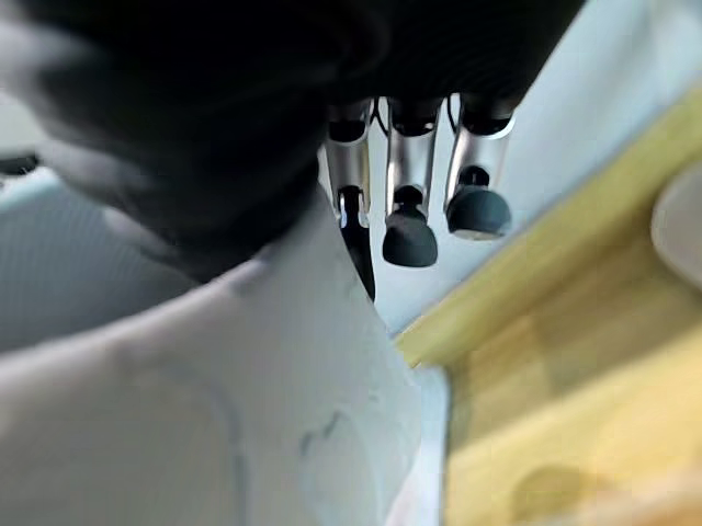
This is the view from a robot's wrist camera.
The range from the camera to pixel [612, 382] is 25.1 centimetres.
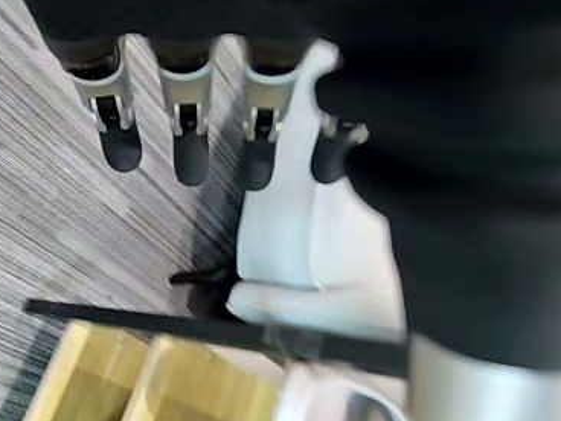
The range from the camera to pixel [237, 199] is 107.1 centimetres.
